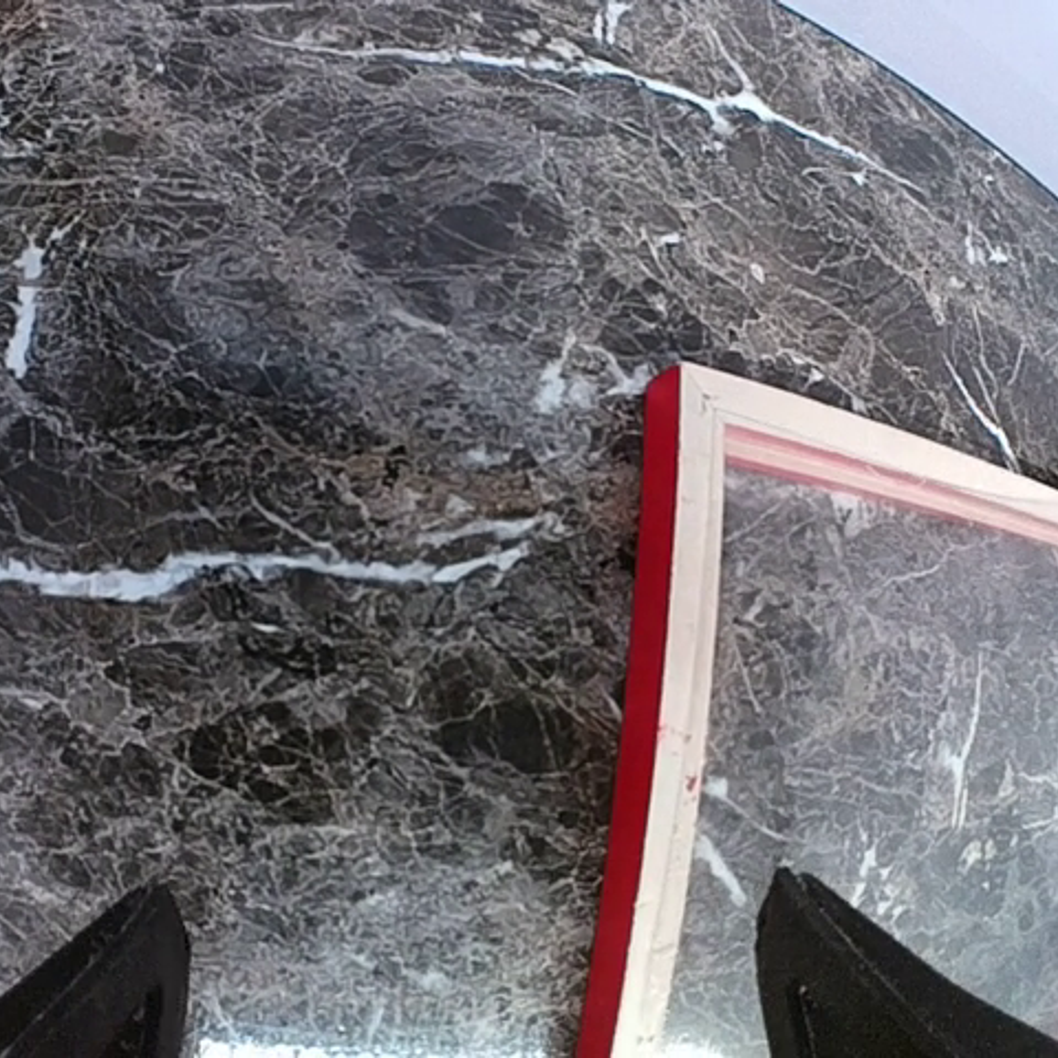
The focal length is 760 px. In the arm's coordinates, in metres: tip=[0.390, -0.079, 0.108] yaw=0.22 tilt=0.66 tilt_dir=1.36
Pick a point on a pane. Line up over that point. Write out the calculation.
Pane: pixel (913, 726)
Where the gripper would land: (357, 810)
Error right in the image ≈ 0.199 m
Error up in the image ≈ 0.005 m
Image right, in the arm's axes = (cos(yaw), sin(yaw)) = (cos(0.22), sin(0.22)) = (0.976, 0.218)
Image up, in the arm's axes = (-sin(yaw), cos(yaw)) = (-0.218, 0.976)
Move = error right × image right + error up × image up = 0.199 × (0.976, 0.218) + 0.005 × (-0.218, 0.976) = (0.193, 0.048) m
Target = tip + move = (0.390, -0.079) + (0.193, 0.048) = (0.583, -0.031) m
Distance to move = √(0.193² + 0.048²) = 0.199 m
Lined up before the move (within 0.02 m)? 0.199 ≥ 0.02, so no
